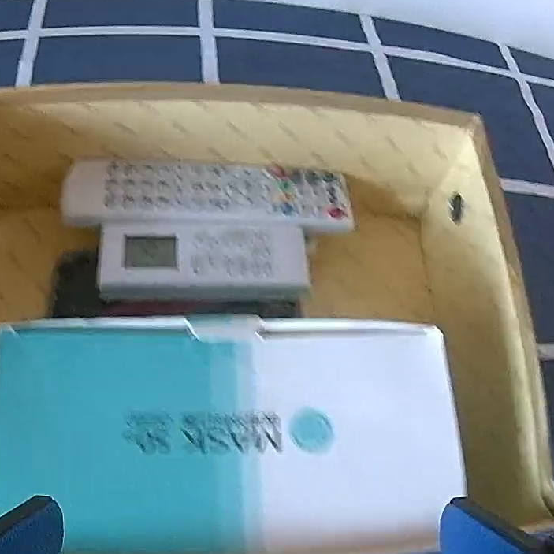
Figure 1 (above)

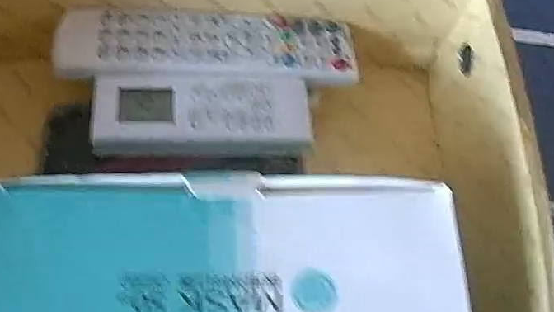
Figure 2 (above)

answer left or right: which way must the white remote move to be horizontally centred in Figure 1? right
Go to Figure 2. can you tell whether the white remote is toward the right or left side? left
